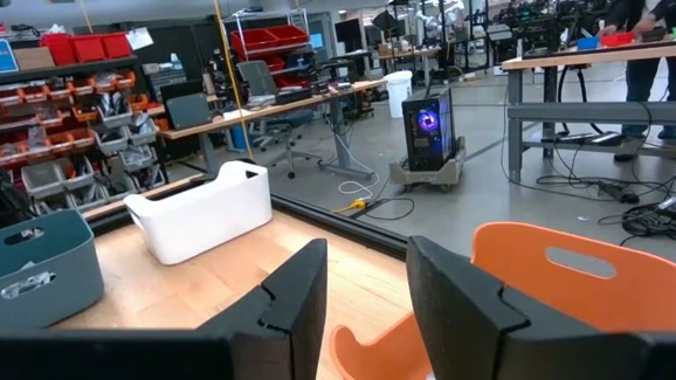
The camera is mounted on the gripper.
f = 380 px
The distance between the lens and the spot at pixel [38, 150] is 2.2 m.
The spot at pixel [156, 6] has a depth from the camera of 4.6 m.
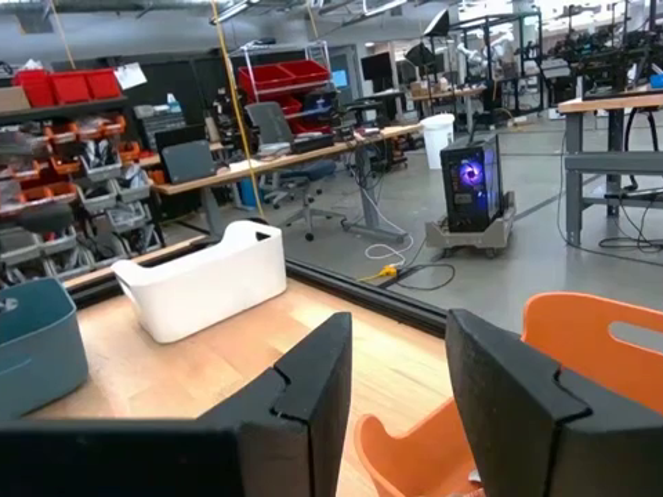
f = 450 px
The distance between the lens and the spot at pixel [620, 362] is 0.3 m.
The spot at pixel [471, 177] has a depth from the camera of 2.6 m.
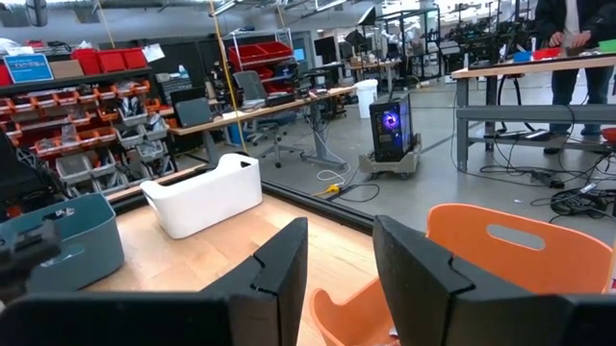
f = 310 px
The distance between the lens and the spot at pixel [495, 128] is 2.5 m.
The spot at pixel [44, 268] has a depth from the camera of 0.4 m.
